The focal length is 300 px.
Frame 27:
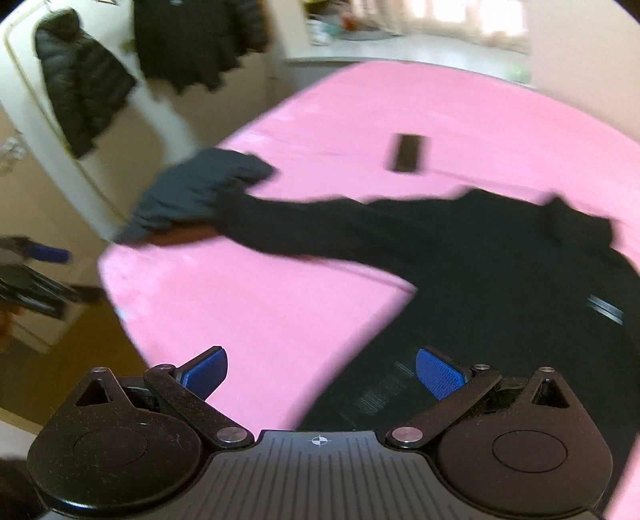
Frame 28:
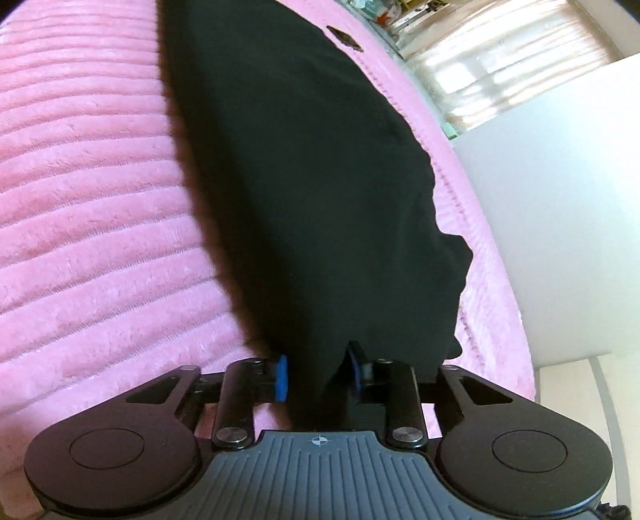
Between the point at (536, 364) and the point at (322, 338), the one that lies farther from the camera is the point at (536, 364).
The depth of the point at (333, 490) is 0.043 m.
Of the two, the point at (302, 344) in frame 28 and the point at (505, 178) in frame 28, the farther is the point at (505, 178) in frame 28.
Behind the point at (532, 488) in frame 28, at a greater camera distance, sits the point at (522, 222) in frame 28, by 0.986 m.
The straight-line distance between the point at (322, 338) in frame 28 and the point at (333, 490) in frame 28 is 0.081 m.
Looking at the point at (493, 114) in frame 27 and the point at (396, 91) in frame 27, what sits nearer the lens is the point at (493, 114) in frame 27.
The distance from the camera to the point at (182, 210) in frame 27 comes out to 0.606 m.
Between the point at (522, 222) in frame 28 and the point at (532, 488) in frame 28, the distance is 1.287 m.
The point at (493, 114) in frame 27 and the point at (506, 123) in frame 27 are 0.061 m apart.
